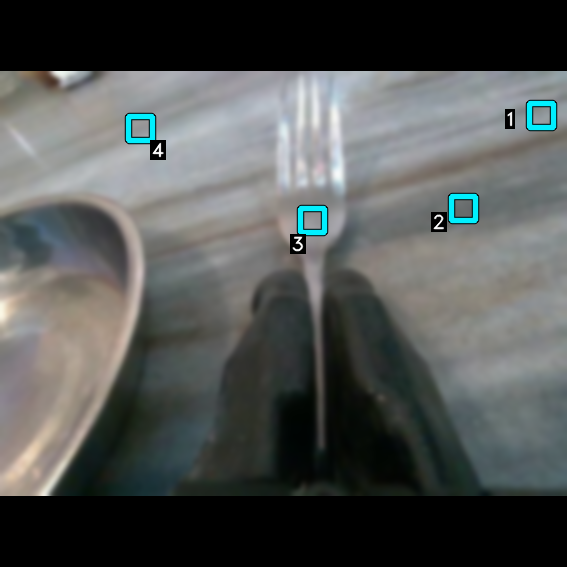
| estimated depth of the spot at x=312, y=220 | 13.5 cm |
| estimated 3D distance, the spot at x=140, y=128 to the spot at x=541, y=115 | 25.6 cm |
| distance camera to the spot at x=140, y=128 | 27.7 cm |
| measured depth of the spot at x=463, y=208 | 12.1 cm |
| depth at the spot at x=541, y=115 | 14.0 cm |
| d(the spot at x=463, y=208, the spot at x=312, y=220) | 5.2 cm |
